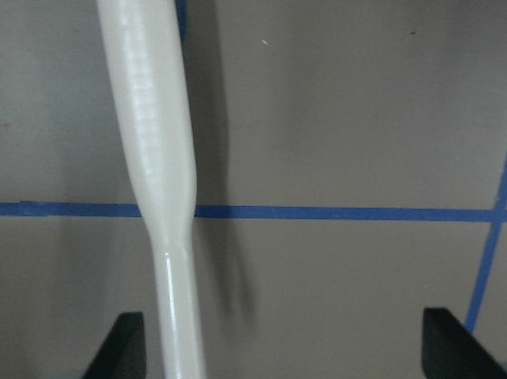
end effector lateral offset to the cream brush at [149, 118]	Left: 6.4 cm.
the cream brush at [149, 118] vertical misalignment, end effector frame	Up: 7.2 cm.
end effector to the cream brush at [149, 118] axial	8.6 cm.
